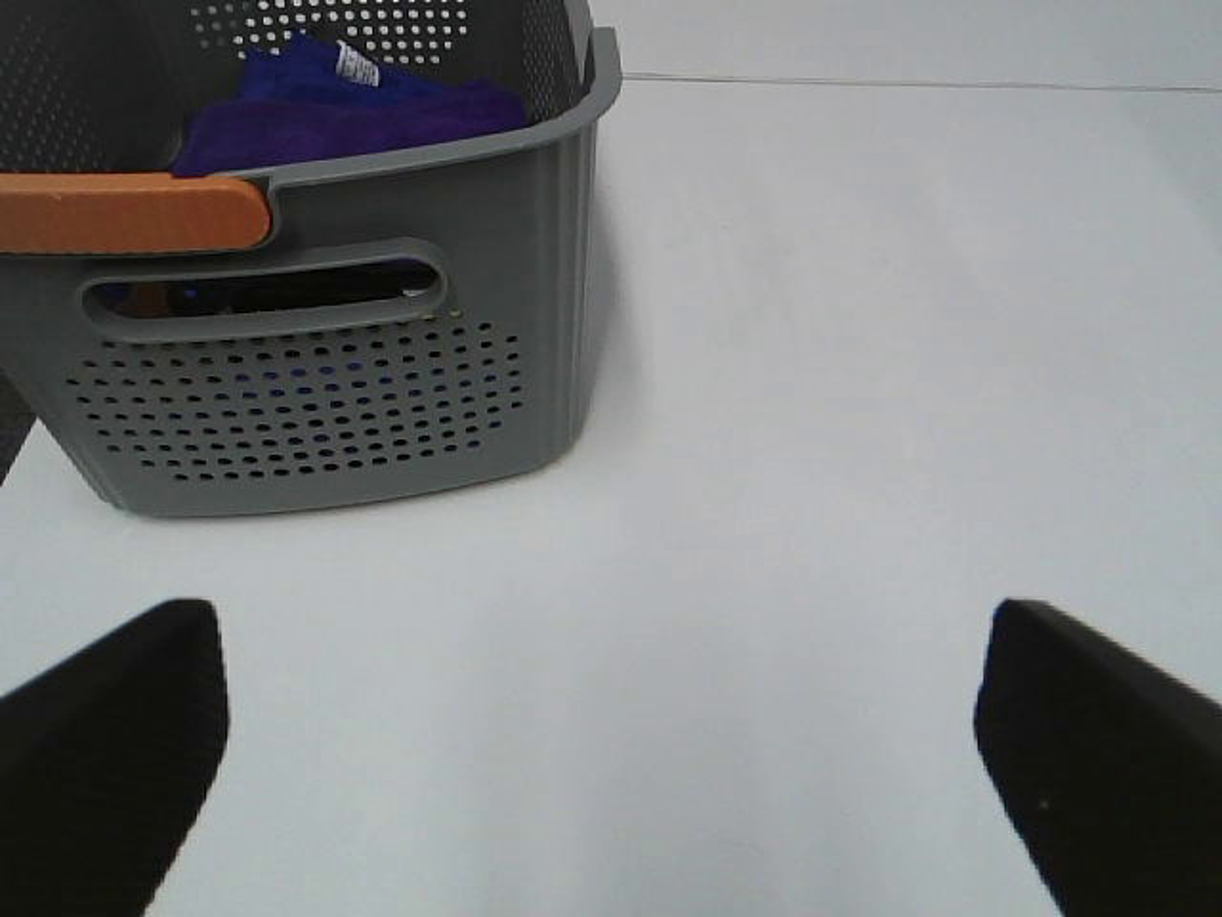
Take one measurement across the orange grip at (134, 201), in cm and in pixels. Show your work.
Physical span ≈ 2.3 cm
Endpoints: (134, 174), (135, 253)
Apparent span = √((135 - 134)² + (253 - 174)²) = 79 px
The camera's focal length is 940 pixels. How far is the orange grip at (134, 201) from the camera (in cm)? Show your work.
Depth = focal length × physical span / apparent span = 940 × 2.3 / 79 = 27.4 cm
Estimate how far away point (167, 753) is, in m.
0.105
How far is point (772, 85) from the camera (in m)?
0.668
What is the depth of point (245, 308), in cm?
36.2
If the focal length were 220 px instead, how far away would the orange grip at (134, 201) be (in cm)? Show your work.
Depth = focal length × physical span / apparent span = 220 × 2.3 / 79 = 6.4 cm
